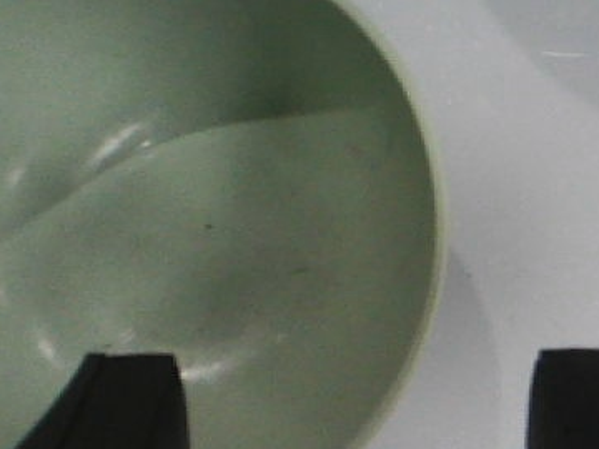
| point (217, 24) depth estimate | 21.6 cm |
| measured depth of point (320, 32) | 19.9 cm |
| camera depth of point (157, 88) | 23.9 cm |
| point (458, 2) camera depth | 24.5 cm |
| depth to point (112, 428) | 9.5 cm |
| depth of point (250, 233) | 23.9 cm |
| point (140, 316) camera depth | 24.1 cm |
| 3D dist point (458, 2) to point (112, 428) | 18.8 cm |
